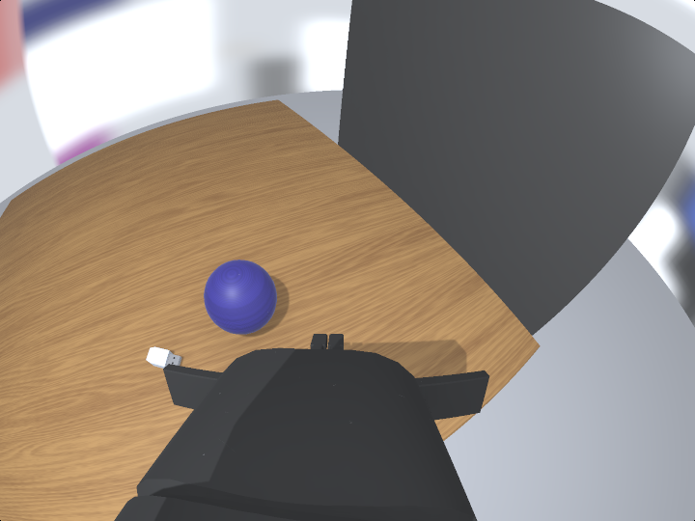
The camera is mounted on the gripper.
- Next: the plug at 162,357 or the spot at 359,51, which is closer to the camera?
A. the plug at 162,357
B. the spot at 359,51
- A.
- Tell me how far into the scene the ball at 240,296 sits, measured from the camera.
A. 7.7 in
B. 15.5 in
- A.
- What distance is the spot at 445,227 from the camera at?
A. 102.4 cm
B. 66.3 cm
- B.
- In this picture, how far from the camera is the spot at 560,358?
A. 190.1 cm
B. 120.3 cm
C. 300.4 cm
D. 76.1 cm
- B.
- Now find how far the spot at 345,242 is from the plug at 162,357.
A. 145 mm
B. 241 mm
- B.
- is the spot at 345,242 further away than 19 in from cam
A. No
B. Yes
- A.
